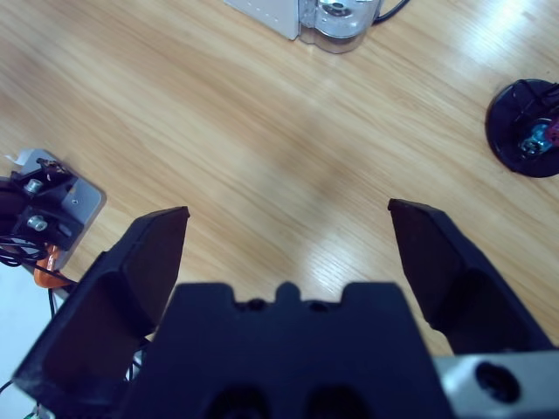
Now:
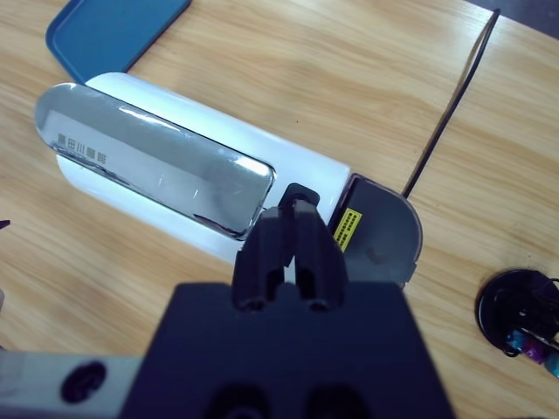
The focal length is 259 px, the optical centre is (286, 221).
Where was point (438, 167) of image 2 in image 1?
out of view
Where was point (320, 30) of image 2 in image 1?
out of view
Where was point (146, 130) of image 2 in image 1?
out of view
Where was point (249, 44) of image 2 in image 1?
out of view
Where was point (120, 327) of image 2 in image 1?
[50, 103]
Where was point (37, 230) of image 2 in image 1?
out of view
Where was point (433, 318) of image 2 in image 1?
[437, 125]
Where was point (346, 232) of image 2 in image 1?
out of view
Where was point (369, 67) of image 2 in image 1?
out of view
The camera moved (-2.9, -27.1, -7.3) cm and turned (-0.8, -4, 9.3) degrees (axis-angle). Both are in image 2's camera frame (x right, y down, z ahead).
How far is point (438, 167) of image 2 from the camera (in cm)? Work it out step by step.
Same point in image 1: out of view, so can't triangulate
Depth ≈ 34.9 cm
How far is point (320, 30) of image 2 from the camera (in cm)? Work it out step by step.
Same point in image 1: out of view, so can't triangulate
Depth ≈ 36.8 cm
